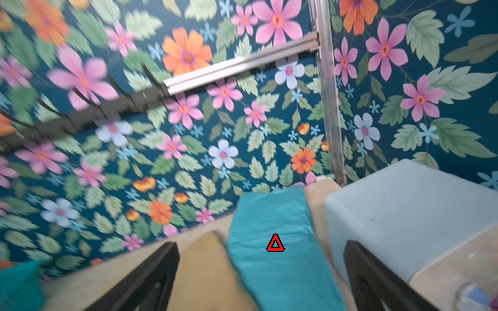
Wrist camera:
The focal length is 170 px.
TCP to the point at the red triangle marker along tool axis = 19.3 cm
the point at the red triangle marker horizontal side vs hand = right
